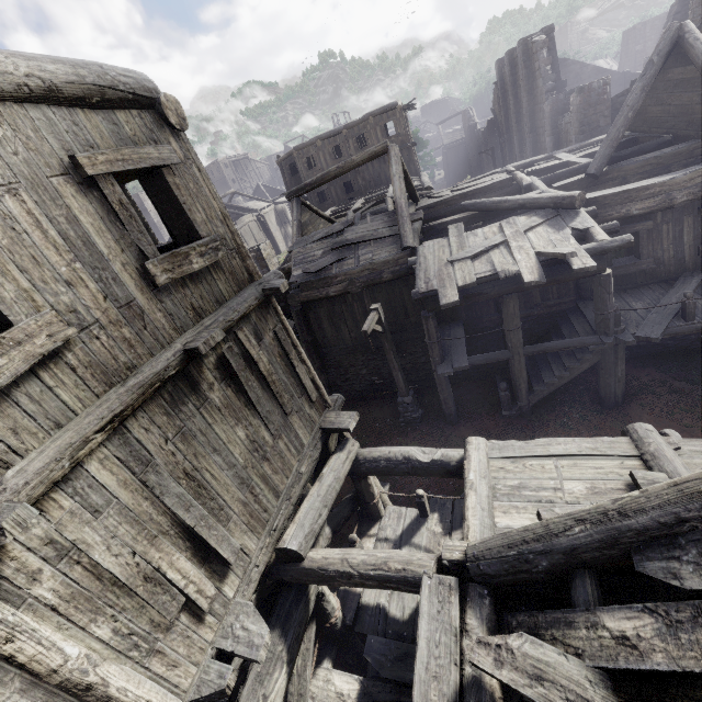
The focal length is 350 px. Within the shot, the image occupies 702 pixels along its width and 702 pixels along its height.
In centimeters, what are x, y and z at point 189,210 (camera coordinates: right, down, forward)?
(-210, -183, 455)

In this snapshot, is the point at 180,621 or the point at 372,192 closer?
the point at 180,621

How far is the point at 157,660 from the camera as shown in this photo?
132 inches

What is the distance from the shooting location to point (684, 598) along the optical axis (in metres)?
2.30

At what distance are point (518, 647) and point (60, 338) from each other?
15.0 feet

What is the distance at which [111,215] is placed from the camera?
12.1ft

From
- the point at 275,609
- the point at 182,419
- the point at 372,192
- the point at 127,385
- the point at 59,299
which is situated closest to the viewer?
the point at 59,299

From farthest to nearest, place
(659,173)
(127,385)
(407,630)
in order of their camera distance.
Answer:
(659,173) > (407,630) > (127,385)

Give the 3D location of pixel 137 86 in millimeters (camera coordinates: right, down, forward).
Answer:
(-2514, -3122, 4137)

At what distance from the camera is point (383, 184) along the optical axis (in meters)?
29.0

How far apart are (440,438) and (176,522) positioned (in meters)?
9.49

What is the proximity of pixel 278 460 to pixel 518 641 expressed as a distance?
3.64m

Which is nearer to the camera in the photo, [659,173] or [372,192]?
[659,173]

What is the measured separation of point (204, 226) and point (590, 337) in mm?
10134

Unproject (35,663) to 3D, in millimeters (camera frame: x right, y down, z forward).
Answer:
(-2334, 2309, 2598)

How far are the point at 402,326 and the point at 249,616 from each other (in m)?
10.5

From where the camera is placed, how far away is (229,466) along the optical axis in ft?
14.8

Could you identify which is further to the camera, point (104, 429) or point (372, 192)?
point (372, 192)

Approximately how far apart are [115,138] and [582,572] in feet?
20.5

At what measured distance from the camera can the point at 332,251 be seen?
13.3 meters

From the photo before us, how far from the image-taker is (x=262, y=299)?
555 centimetres

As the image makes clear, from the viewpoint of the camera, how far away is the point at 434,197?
56.3 ft

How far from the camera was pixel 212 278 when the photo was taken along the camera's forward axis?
4.82 meters
